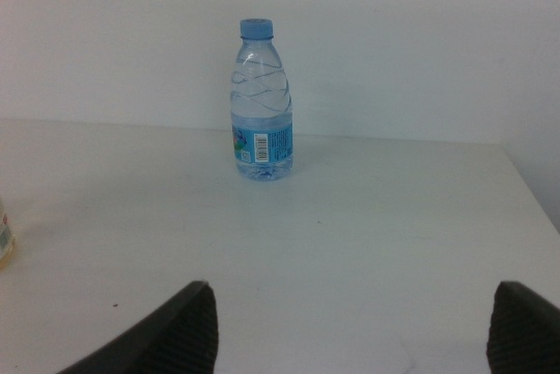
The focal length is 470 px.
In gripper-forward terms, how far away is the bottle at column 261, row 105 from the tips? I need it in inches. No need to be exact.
15
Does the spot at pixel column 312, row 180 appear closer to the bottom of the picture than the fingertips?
no
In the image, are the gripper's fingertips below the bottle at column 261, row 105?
yes
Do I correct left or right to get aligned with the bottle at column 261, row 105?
left
